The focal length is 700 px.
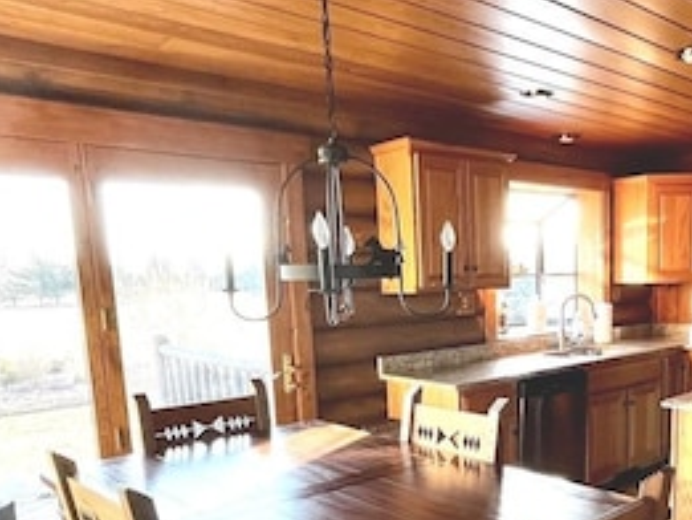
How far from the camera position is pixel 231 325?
369cm

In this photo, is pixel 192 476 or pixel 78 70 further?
pixel 78 70

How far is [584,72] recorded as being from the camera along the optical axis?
3282mm

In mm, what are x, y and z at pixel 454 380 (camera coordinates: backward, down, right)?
(-3700, 663, 604)

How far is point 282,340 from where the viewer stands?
367 centimetres

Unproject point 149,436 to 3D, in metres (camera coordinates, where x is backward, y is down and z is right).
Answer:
(-2.59, 0.64, -0.66)

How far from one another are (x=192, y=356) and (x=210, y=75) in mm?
1295

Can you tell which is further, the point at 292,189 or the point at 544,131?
the point at 544,131

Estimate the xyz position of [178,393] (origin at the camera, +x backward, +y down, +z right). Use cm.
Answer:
(-361, 69, -77)

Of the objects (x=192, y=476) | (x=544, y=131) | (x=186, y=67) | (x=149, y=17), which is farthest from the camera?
(x=544, y=131)

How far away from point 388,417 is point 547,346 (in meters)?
1.52

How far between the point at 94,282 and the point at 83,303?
0.10 m

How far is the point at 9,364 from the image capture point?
3185 mm

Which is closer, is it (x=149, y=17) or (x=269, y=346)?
(x=149, y=17)

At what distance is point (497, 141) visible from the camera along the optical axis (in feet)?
15.0

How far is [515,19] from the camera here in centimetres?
267

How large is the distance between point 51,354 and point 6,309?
236mm

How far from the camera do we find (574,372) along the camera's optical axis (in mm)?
4084

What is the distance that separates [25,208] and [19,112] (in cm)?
36

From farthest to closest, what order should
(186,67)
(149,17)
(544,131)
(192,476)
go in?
1. (544,131)
2. (186,67)
3. (149,17)
4. (192,476)

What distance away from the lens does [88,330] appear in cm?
326

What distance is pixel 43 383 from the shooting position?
3.23m

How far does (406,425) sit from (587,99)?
223 centimetres
